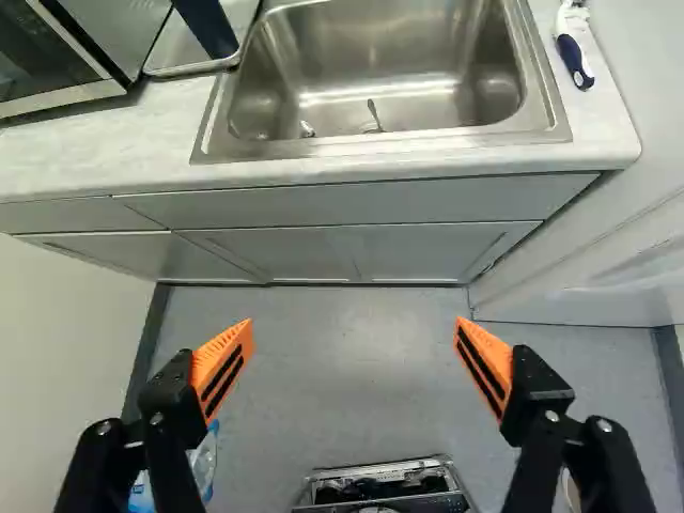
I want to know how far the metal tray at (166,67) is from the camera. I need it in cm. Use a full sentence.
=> The distance between the lens and the metal tray at (166,67) is 52.6 cm.
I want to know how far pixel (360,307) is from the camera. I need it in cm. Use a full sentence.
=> The distance between the lens and pixel (360,307) is 119.7 cm.
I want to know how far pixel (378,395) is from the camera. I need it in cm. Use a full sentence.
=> The distance between the lens and pixel (378,395) is 108.1 cm.
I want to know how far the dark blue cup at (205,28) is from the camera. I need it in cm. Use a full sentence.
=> The distance between the lens and the dark blue cup at (205,28) is 47.7 cm.
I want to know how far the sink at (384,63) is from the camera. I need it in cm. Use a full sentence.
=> The distance between the lens and the sink at (384,63) is 67.4 cm.
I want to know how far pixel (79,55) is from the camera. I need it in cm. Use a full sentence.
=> The distance between the lens and pixel (79,55) is 42.8 cm.
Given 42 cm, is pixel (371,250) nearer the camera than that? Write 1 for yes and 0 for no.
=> 0
